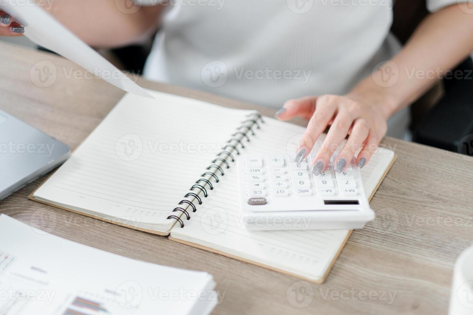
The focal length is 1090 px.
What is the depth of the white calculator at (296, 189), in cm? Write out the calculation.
Edges: (240, 192), (364, 191)
Real size ≈ 11.5 cm
Size in pixels = √((364 − 240)² + (192 − 191)²) = 124 px
Depth = focal length × real size / size in pixels = 1090 × 11.5 / 124 = 101.1 cm
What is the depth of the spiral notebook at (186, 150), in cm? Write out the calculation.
Edges: (86, 136), (371, 219)
Real size ≈ 29.2 cm
Size in pixels = √((371 − 86)² + (219 − 136)²) = 297 px
Depth = focal length × real size / size in pixels = 1090 × 29.2 / 297 = 107.2 cm
